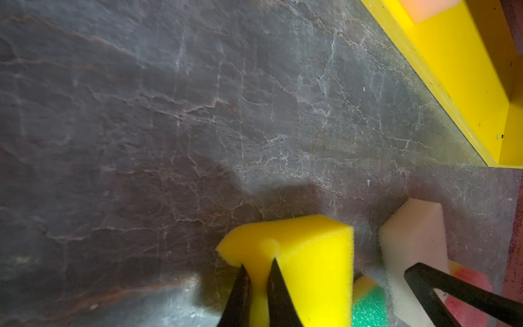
Operator: Which way along the left-right axis of the frame is the hand from the small yellow foam block located at (309,243)?
Robot: Left.
Operator: To narrow the gripper's gap from the green sponge located at (369,302), is a move to the left or to the right needed?
Robot: Right.
Operator: If the small yellow foam block located at (309,243) is the reference, is the green sponge located at (369,302) closer to the camera or farther away?
Robot: Farther.
Operator: On screen, relative to the small yellow foam block located at (309,243), is the green sponge located at (369,302) up or down?
Robot: Down.
